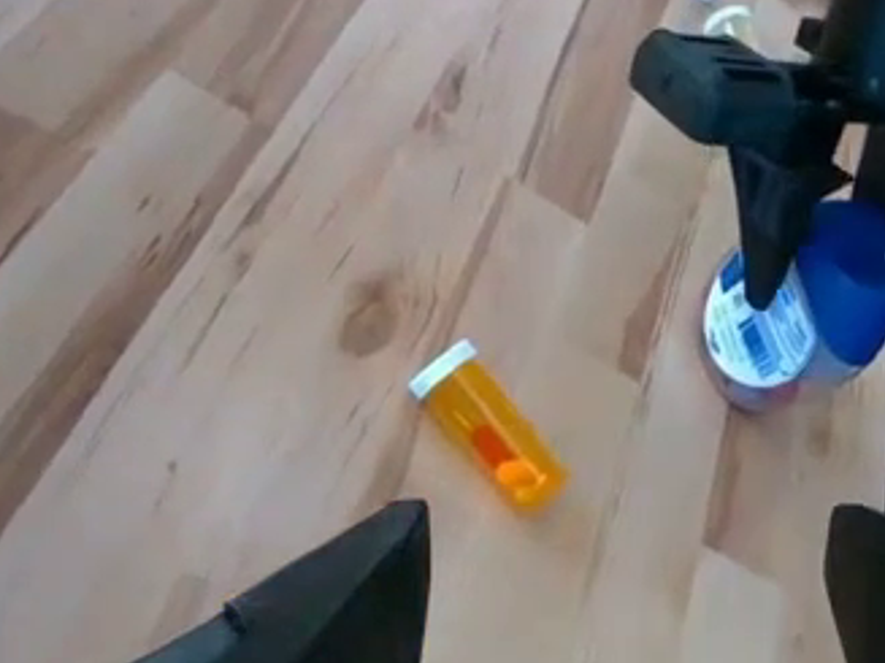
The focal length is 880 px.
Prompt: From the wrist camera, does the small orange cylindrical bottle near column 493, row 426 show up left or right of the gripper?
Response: Left.

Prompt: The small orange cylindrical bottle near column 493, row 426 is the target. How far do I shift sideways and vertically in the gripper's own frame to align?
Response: 0.037 m left / 0.064 m down.

